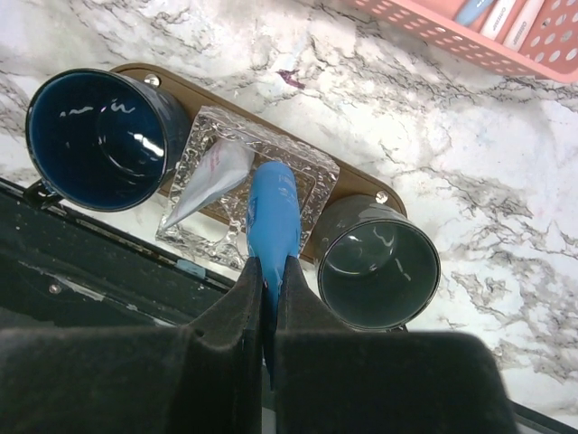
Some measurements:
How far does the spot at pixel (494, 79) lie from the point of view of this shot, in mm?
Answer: 324 mm
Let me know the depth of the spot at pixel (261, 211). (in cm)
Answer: 16.2 cm
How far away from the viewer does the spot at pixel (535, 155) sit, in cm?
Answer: 34.8 cm
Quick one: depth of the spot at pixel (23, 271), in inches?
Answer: 14.5 in
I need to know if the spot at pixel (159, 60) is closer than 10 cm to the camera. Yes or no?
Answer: no
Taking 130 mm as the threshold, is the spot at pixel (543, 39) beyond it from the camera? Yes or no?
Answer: yes
